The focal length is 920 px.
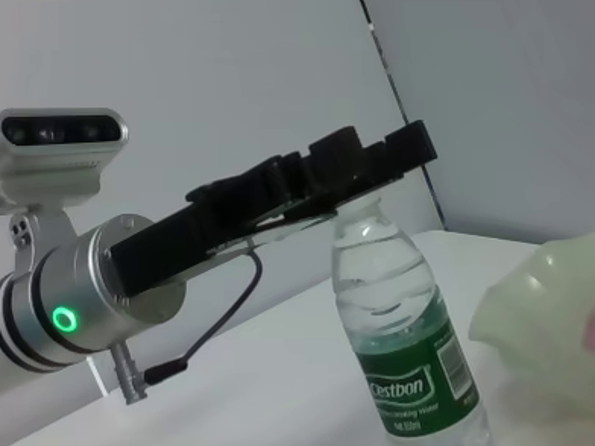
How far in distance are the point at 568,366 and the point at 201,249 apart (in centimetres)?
22.7

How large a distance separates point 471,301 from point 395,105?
0.29 meters

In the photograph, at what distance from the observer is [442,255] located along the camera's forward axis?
91.5 cm

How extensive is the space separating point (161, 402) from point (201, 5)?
38.0cm

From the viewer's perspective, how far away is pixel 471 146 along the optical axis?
35.15 inches

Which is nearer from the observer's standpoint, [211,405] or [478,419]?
[478,419]

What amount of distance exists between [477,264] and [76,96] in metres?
0.41

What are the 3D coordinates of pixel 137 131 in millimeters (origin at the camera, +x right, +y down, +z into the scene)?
(-155, -89, 891)

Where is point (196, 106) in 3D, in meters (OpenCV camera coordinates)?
(-0.100, -0.115, 0.909)

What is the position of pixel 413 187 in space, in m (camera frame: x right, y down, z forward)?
(0.128, -0.039, 1.011)

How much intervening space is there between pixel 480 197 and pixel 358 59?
19.4 cm

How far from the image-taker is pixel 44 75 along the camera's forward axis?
2.803 feet

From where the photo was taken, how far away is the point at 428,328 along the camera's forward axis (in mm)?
512

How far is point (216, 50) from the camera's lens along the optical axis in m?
0.91

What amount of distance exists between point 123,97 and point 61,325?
495 millimetres

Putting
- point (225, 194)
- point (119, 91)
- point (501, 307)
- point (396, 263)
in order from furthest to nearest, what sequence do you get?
point (119, 91) > point (501, 307) > point (396, 263) > point (225, 194)

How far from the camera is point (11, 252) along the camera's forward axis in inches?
34.02

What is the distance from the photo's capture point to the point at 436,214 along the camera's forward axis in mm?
1025

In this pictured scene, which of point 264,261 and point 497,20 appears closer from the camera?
point 497,20

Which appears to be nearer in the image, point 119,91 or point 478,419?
point 478,419

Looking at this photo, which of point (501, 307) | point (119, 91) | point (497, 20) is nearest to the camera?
point (501, 307)

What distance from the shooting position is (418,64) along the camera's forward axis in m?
0.91

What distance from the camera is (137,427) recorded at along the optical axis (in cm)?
78.5
